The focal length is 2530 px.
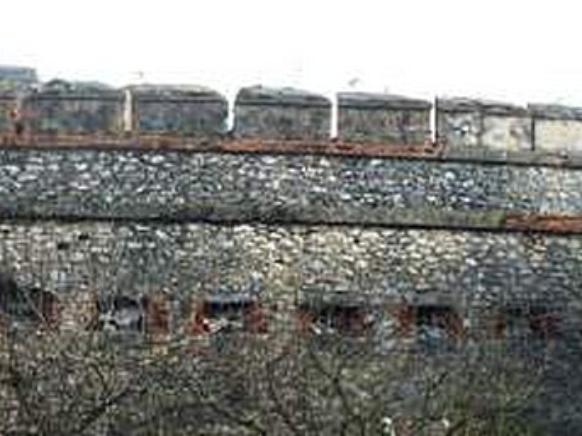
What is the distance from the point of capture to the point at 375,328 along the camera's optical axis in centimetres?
3265

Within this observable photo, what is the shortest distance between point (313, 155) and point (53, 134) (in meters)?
3.36

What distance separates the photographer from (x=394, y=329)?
32.7 m

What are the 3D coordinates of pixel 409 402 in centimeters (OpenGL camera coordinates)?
(149, -232, -3179)

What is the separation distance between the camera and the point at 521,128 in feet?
111

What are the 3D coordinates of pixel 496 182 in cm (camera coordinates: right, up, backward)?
(271, 47, -3357)

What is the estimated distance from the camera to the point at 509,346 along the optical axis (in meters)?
33.3

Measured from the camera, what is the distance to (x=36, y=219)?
3180 cm

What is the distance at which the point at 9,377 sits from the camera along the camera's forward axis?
3134 cm

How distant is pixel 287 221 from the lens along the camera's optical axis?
106 feet

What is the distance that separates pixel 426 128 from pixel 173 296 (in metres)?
4.07

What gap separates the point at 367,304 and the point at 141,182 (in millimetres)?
3378

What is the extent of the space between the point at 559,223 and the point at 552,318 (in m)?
1.27

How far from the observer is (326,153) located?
32.6 metres

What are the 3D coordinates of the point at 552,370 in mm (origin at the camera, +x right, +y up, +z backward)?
(3457, -2022, -33619)

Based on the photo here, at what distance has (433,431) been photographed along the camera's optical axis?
31089mm

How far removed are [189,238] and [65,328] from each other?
1.97 m

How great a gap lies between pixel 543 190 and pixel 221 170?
4586 mm
